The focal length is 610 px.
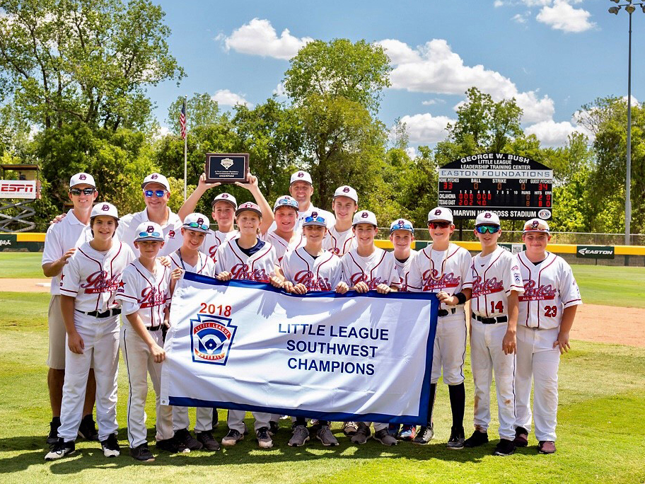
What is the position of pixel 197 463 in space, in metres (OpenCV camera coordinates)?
(-1.06, 1.89, 5.16)

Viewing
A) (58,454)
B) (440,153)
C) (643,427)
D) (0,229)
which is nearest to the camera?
(58,454)

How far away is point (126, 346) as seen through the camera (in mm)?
5346

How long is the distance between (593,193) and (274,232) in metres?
50.9

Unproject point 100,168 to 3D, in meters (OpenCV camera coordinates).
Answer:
(-15.91, -5.24, 43.36)

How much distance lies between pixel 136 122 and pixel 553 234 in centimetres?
3077

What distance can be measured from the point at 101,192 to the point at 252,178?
39.6 metres

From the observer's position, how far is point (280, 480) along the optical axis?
189 inches

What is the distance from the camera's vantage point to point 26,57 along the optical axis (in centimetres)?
4407

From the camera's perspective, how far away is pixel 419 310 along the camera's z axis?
573cm

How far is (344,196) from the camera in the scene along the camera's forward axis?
6.59 metres

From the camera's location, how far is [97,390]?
18.0ft

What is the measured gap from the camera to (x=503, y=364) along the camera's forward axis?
5.61 metres

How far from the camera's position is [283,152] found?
5268 cm

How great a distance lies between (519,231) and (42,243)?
28306 mm

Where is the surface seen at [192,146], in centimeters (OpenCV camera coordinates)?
(-1132, -825, 5258)

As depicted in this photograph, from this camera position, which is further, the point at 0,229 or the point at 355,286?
the point at 0,229

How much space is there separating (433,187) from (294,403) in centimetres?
4349

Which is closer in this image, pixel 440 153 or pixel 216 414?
pixel 216 414

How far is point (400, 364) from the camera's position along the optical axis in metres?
5.66

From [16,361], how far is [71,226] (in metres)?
4.02

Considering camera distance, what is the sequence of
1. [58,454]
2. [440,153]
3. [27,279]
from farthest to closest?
[440,153], [27,279], [58,454]

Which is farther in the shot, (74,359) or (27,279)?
(27,279)
